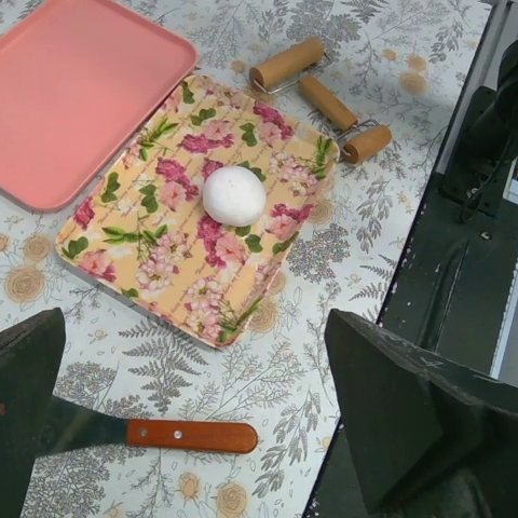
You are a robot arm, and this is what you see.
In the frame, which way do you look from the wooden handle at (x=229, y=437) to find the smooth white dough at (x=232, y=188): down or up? Up.
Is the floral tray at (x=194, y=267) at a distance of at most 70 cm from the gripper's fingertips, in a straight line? Yep.
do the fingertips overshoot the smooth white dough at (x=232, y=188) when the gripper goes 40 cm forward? Yep.
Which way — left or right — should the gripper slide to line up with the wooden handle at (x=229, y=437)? Right.
